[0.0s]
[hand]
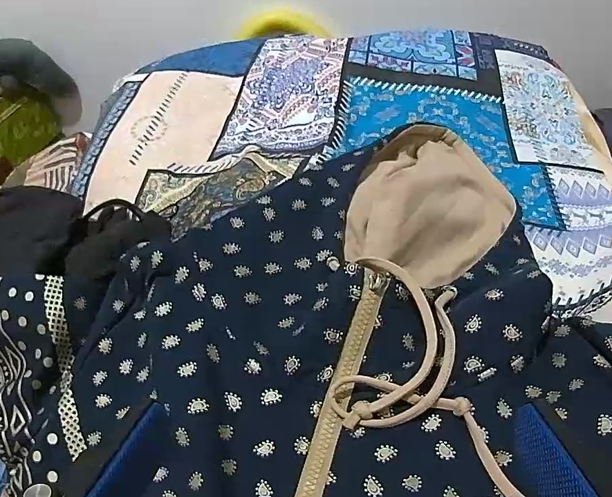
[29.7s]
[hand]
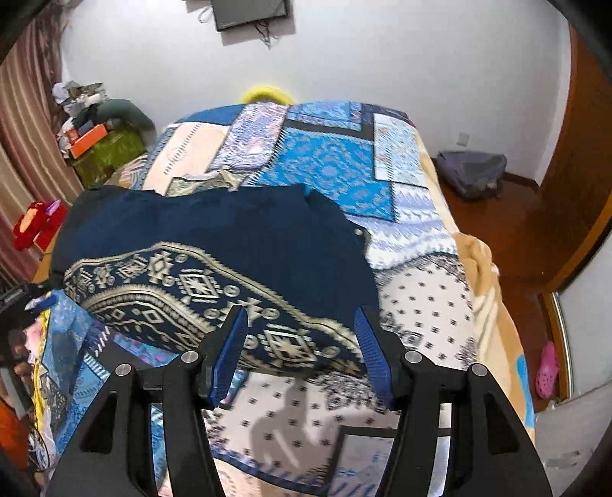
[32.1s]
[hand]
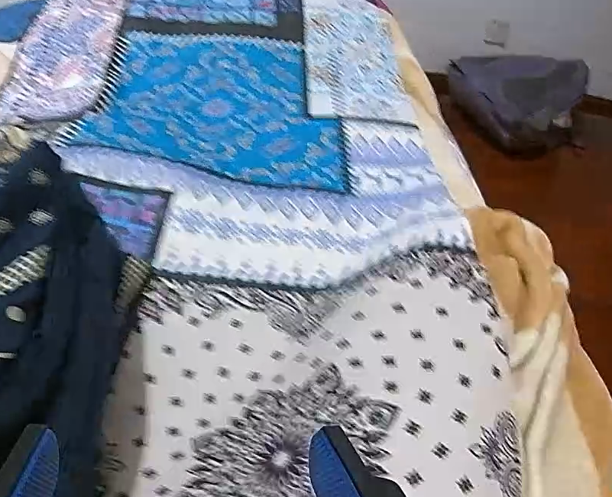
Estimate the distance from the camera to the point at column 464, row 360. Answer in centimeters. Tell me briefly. About 22.1 cm from the camera.
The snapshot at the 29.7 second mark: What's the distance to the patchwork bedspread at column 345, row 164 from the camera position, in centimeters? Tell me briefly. It's 47.6 cm away.
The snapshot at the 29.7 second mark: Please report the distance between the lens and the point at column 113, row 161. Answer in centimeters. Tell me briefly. Approximately 108.6 cm.
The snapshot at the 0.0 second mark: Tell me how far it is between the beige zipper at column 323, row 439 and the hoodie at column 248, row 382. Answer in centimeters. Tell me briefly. 5.6 cm or so.
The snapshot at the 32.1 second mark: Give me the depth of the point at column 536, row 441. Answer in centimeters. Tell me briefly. The point at column 536, row 441 sits about 21.0 cm away.
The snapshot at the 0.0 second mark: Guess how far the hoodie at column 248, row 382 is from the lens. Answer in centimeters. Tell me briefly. About 24.1 cm.
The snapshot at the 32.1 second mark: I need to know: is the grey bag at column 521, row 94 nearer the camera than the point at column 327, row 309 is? no
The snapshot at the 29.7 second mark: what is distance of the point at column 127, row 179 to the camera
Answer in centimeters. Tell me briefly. Close to 82.2 cm.
